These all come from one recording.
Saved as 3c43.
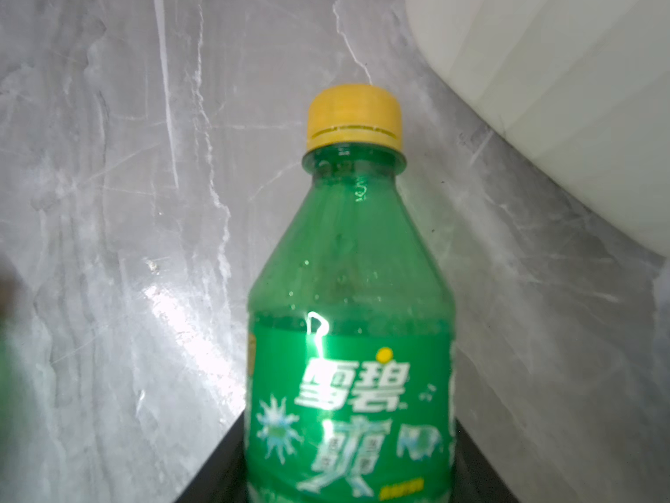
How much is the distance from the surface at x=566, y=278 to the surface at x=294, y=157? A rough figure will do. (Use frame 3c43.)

About 133 mm apart.

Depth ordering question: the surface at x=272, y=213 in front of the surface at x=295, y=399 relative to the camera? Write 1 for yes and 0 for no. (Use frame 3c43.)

0

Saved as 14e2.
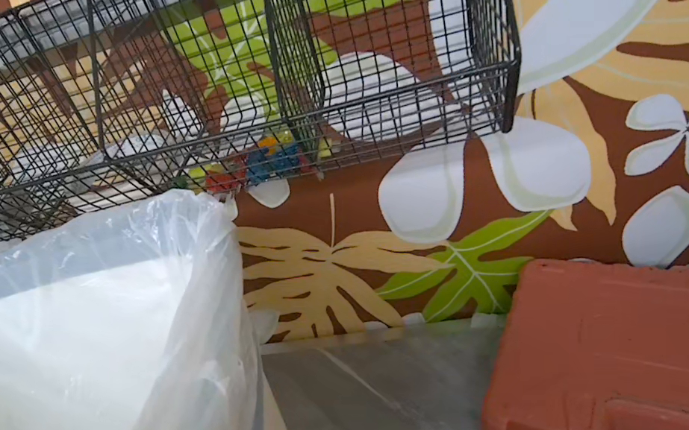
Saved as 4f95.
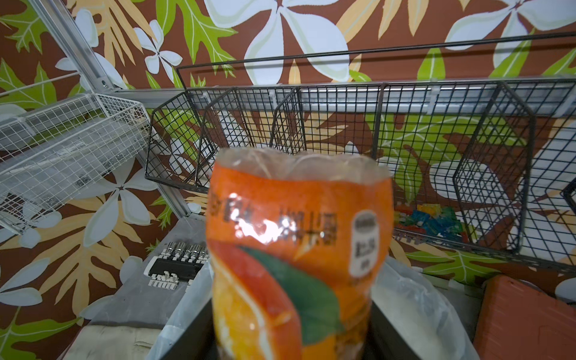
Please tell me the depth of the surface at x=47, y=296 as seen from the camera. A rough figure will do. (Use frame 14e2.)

291 mm, roughly.

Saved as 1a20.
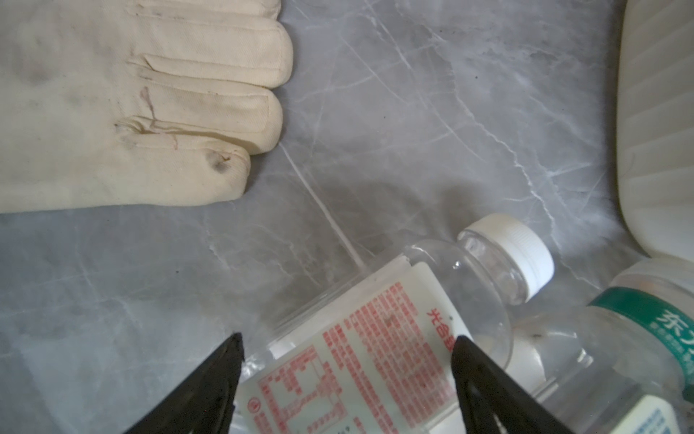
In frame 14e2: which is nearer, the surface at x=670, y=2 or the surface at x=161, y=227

I'd say the surface at x=161, y=227.

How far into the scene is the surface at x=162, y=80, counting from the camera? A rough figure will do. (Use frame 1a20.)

About 136 mm.

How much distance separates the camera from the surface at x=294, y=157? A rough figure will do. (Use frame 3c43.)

Roughly 141 mm from the viewpoint.

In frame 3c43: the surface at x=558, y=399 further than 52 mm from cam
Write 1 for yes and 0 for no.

1

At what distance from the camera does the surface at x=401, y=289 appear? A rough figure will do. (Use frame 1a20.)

Estimated at 100 mm.

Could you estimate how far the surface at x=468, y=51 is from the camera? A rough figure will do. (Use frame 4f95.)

Its depth is about 224 mm.

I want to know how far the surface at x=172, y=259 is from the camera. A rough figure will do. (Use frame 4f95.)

About 566 mm.

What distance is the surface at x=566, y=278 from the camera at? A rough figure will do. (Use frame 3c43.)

Its depth is about 128 mm.

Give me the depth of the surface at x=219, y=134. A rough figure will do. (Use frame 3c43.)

That's 144 mm.

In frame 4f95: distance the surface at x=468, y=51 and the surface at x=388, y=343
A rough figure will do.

I'd say 296 mm.

